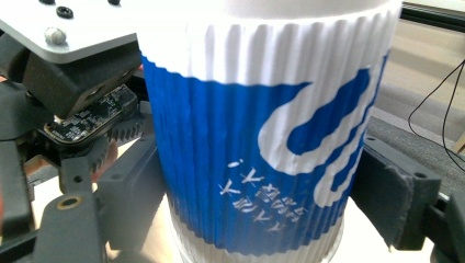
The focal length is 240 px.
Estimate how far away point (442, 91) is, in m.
1.219
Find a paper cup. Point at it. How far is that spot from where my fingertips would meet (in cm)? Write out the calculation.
Where the fingertips would meet: at (250, 145), depth: about 11.2 cm
Paper cup: at (262, 82), depth: about 4.6 cm
Forward = object depth - fingertip depth = 4.6 - 11.2 = -6.6 cm
Right of the fingertips: about -0.3 cm
Down from the fingertips: about -1.6 cm
Distance = sqrt(forward^2 + right^2 + down^2) = sqrt((-6.6)^2 + (-0.3)^2 + (-1.6)^2) = 6.8 cm
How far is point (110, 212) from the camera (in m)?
0.064
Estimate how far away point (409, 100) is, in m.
1.380
